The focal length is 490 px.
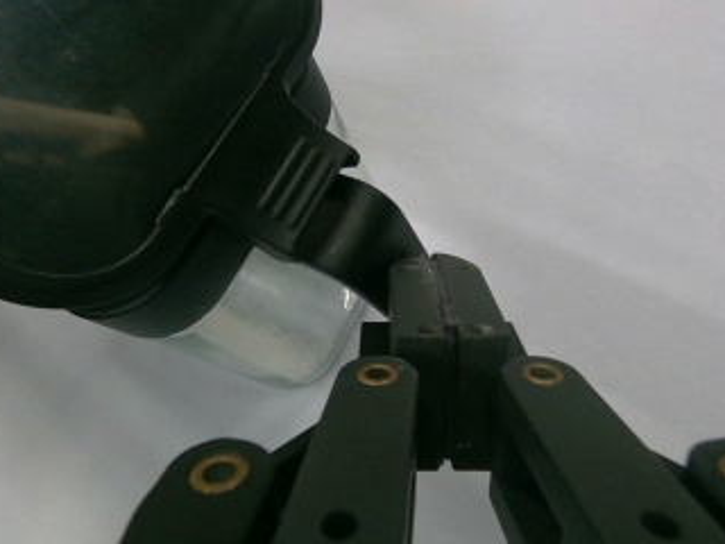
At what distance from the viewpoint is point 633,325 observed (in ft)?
0.44

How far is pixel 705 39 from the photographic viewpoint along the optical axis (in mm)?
162

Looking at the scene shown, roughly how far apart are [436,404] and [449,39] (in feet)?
0.57

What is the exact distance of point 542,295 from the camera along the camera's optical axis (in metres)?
0.14

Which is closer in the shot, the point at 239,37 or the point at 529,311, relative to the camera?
the point at 239,37

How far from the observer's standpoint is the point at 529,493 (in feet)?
0.22

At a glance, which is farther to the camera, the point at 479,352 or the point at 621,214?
the point at 621,214

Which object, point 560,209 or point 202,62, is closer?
point 202,62

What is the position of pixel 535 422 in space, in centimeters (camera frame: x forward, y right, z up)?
(5.9, 2.1, -1.8)

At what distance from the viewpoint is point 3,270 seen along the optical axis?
79 mm

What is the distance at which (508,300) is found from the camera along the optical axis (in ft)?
0.49

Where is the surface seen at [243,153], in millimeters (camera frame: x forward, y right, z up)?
(86, -20, 21)

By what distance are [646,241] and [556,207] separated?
29mm

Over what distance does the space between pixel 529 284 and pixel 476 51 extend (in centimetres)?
10.3

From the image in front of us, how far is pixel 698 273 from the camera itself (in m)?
0.13

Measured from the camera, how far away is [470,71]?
7.49 inches

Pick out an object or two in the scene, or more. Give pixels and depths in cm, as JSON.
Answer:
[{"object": "black strap", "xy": [365, 232], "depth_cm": 8.9}, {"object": "lid", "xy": [82, 137], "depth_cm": 7.9}, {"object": "jar", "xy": [252, 316], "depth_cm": 11.9}]

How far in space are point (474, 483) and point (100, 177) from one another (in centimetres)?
11.3
